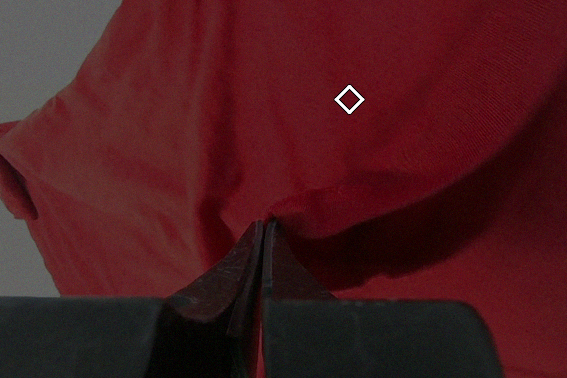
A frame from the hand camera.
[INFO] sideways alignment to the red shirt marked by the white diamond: right 3.4 centimetres
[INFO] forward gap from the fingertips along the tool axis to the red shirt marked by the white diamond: 4.7 centimetres
